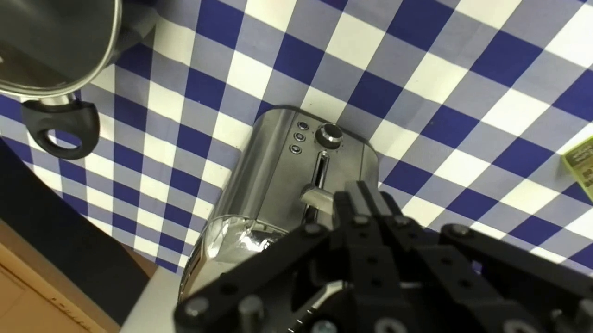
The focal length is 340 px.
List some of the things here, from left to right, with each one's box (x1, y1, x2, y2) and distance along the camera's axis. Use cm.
- blue checkered tablecloth: [0, 0, 593, 274]; 34.5 cm
- pot with black handle: [0, 0, 158, 159]; 33.2 cm
- silver toaster: [179, 107, 378, 300]; 30.5 cm

